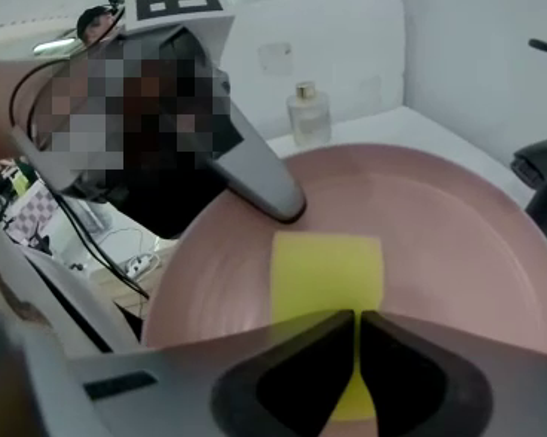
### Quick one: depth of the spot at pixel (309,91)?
Around 305 millimetres.

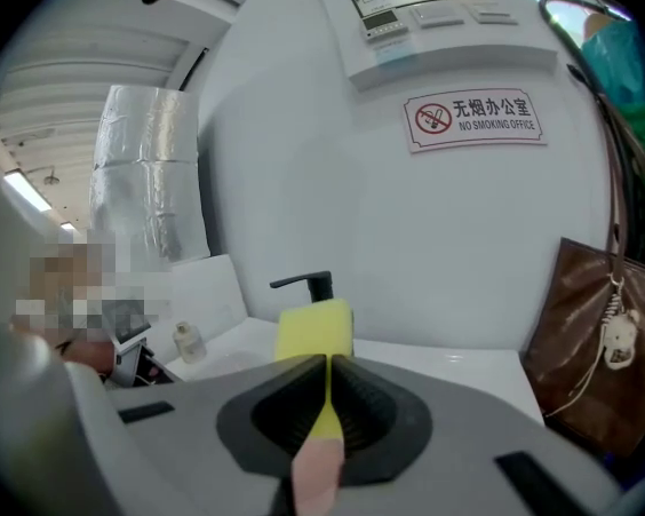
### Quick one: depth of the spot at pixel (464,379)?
Around 186 millimetres.

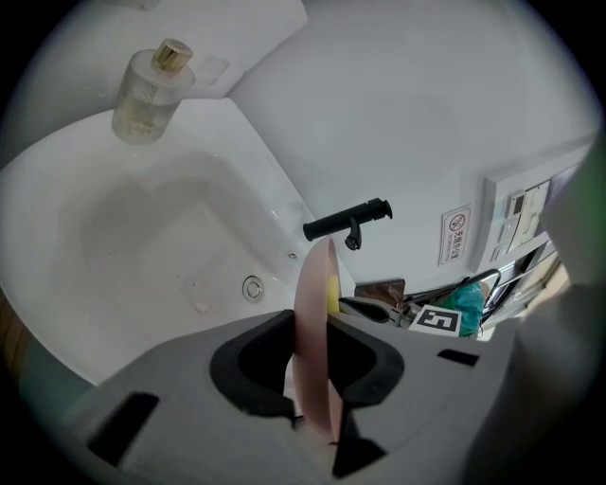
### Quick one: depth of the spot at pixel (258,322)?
Around 78 millimetres.

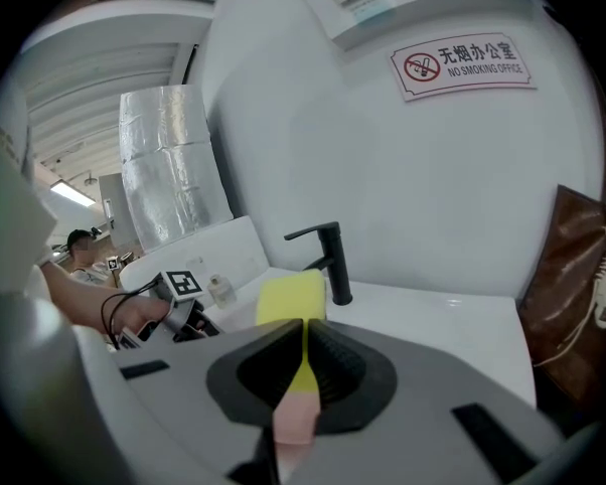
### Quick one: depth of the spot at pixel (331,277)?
Around 300 millimetres.

